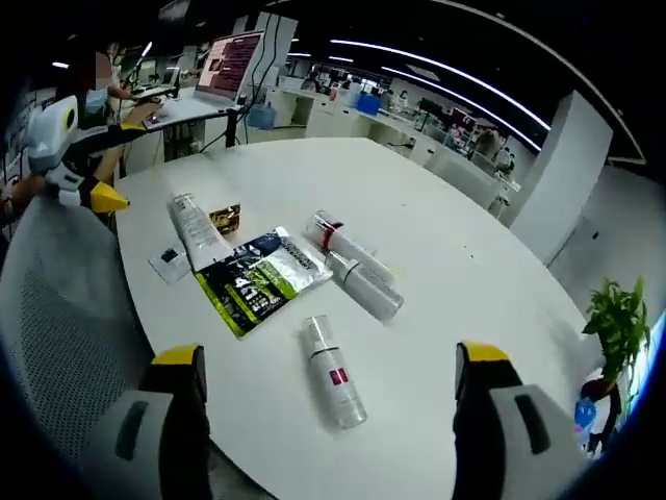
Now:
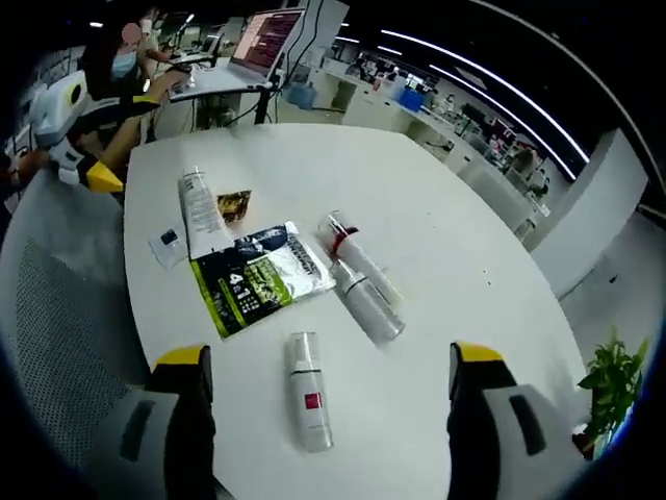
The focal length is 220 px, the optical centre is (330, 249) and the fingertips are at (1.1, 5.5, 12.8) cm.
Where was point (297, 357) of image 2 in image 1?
[313, 340]
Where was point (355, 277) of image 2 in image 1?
[349, 264]
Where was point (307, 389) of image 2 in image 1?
[329, 366]
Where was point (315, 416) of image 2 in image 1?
[343, 389]
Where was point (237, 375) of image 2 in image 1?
[259, 369]
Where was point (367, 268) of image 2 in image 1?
[358, 255]
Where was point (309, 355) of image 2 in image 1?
[323, 337]
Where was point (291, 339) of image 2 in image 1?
[304, 325]
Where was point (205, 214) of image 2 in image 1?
[201, 229]
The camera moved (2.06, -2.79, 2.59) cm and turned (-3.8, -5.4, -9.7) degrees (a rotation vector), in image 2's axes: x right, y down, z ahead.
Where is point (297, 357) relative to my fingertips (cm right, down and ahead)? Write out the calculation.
Match in image 1: (313, 340)
Lens distortion: too large to triangulate
Estimated depth ≈ 18.9 cm
Right of the camera ≈ -3.2 cm
Down from the camera ≈ 10.2 cm
Offset = (right, down, depth) - fingertips = (-3.2, 10.2, 18.9) - (1.1, 5.5, 12.8) = (-4.3, 4.7, 6.1) cm
Between the fingers? no
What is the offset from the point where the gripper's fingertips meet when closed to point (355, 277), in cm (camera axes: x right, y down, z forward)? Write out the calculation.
Match in image 1: (349, 264)
Lens distortion: small
Without the rotation = (349, 264) rotated by (3.8, 5.4, 9.7) degrees = (368, 254)
Shift in y = 254 - 277 = -23 px
Pixels from centre = 254 - 249 = 5 px
Depth = (focal length · move down - pixels from centre · move ahead) / shift = (220 · (-2.79) - 5 · 2.59) / (-23) = (-613.8 - 12.95) / (-23) = -626.75 / (-23) = 27.2 cm
Right of the camera = (x - centre x) · depth / focal length = (355 - 330) · 27.2 / 220 = 3.1 cm
Down from the camera = (y - centre y) · depth / focal length = (277 - 249) · 27.2 / 220 = 3.5 cm
Offset = (right, down, depth) - fingertips = (3.1, 3.5, 27.2) - (1.1, 5.5, 12.8) = (2.0, -2.0, 14.4) cm
Between the fingers? no
